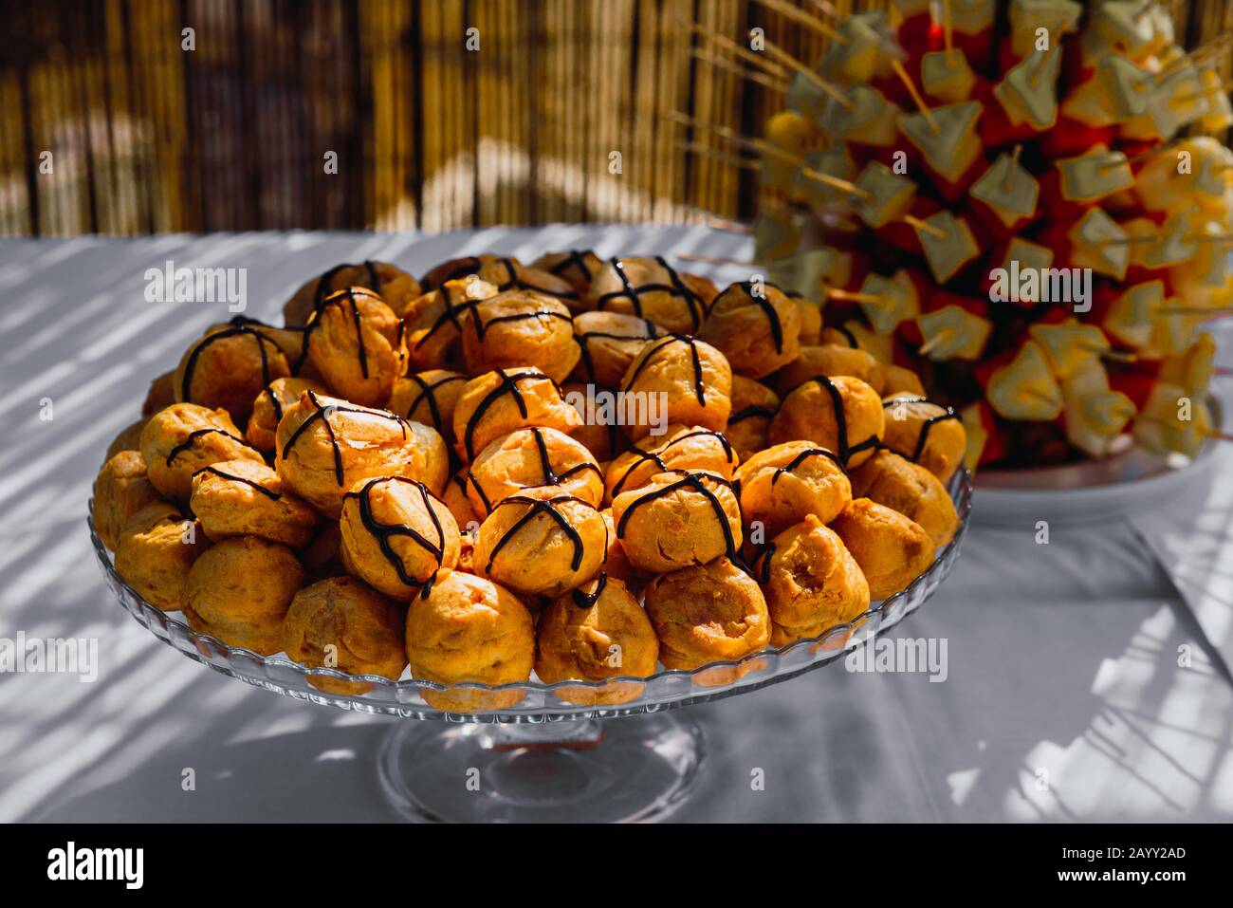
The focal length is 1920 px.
larger physical object the cake stand stem near (542, 769) or the scalloped glass rim near (537, 691): the scalloped glass rim
line length the pile of pastry near (525, 473) to the scalloped glass rim near (537, 691): 8.1 cm
camera-to-pile of pastry near (525, 473) distance: 66.4 cm
longest extent of the pile of pastry near (525, 473): 30.3 cm
more distant of the cake stand stem near (542, 769) / the scalloped glass rim near (537, 691): the cake stand stem
